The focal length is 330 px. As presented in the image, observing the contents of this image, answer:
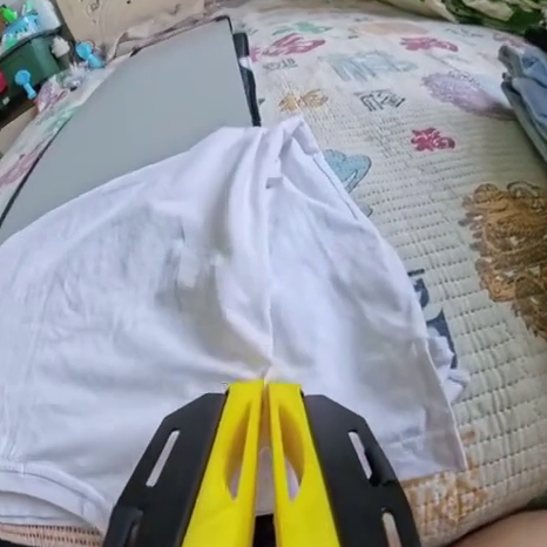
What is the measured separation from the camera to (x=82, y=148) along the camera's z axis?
69.3cm

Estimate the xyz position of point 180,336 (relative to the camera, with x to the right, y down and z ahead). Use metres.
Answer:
(-0.080, 0.051, 0.277)

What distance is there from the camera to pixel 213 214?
373mm

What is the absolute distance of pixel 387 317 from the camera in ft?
0.82

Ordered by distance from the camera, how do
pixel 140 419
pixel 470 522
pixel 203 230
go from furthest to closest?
pixel 203 230 > pixel 140 419 > pixel 470 522

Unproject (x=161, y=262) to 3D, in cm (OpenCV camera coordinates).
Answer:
(-11.5, -1.6, 34.4)

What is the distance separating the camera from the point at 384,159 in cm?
42.0

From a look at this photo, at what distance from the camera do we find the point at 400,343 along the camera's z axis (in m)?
0.23

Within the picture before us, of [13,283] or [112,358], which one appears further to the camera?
[13,283]

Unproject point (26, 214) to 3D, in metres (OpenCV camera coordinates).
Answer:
(-0.485, -0.159, 0.584)

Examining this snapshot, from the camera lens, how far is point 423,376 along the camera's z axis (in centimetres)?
21.6

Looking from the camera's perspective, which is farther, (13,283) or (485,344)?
(13,283)

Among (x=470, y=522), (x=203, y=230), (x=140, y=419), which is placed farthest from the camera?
(x=203, y=230)

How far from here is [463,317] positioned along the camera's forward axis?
10.20 inches

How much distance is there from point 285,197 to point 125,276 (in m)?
0.20

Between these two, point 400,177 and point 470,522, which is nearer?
point 470,522

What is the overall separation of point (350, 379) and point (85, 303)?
0.30 metres

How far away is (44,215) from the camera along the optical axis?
1.693 feet

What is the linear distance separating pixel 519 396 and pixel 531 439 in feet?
0.12

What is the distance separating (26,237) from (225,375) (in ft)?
1.58

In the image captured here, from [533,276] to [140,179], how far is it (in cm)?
49.7

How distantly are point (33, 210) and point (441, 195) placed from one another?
2.245 feet

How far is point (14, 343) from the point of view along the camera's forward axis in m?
0.35
